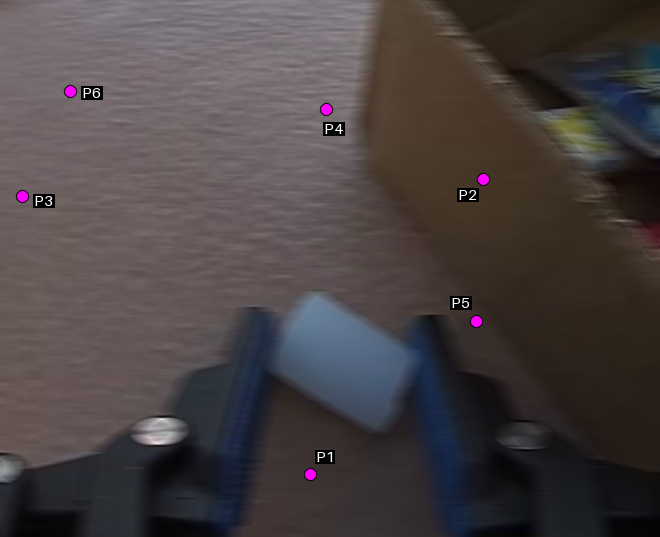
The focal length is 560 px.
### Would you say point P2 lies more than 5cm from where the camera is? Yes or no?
yes

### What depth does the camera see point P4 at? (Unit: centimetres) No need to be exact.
16cm or so.

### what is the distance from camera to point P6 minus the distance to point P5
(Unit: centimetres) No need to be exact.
2cm, approximately.

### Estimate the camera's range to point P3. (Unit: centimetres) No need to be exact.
14cm.

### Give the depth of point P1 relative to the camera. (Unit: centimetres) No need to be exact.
Close to 12cm.

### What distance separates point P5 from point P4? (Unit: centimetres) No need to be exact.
~7cm

